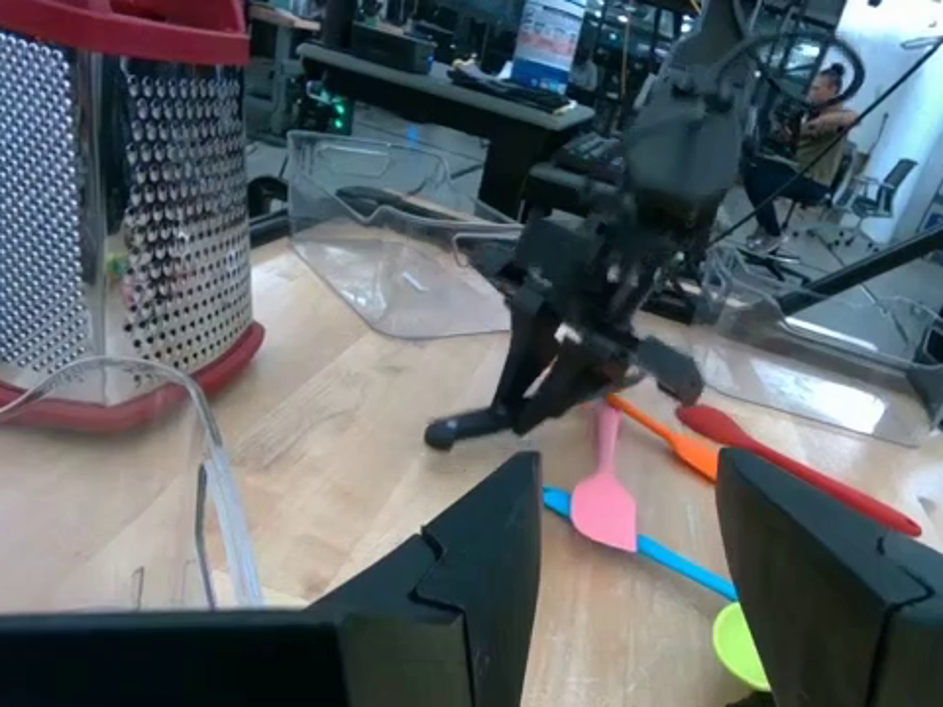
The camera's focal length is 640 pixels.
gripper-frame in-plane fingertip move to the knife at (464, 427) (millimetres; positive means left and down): (73, 116)
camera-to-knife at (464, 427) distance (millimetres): 392
